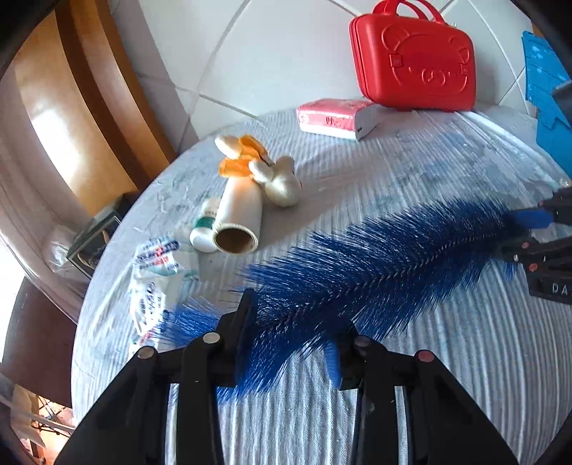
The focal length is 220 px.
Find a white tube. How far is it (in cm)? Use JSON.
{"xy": [239, 215], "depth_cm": 19.7}
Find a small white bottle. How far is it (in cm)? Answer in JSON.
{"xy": [201, 234], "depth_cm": 21.1}
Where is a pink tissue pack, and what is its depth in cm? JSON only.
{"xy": [330, 117], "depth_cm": 30.5}
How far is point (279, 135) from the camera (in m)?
0.40
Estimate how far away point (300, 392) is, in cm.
12.5
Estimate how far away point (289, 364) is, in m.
0.14
